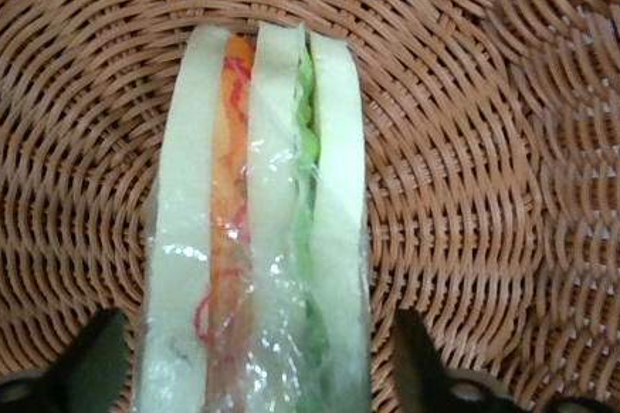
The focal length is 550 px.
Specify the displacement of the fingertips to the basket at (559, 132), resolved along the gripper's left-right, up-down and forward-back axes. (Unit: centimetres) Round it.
Right: 9 centimeters, then up: 6 centimeters, then forward: 2 centimeters

